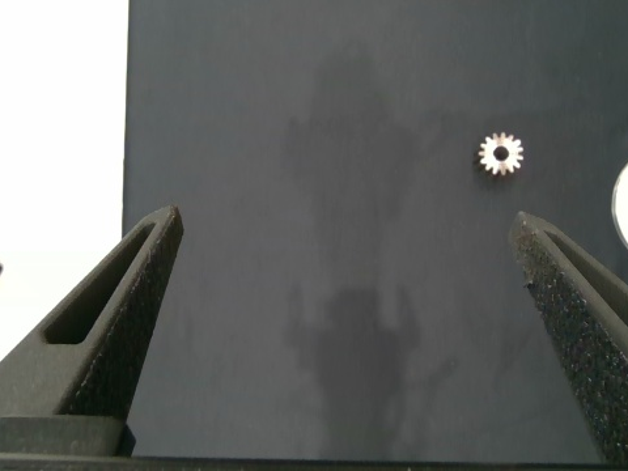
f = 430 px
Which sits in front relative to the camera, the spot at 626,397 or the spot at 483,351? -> spot at 626,397
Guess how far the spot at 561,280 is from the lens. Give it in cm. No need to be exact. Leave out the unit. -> 10
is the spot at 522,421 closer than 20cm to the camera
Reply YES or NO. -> NO
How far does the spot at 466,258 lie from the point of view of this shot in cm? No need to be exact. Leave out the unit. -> 43
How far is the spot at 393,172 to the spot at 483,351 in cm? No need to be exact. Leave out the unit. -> 20
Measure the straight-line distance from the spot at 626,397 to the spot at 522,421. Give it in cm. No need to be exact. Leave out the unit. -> 39
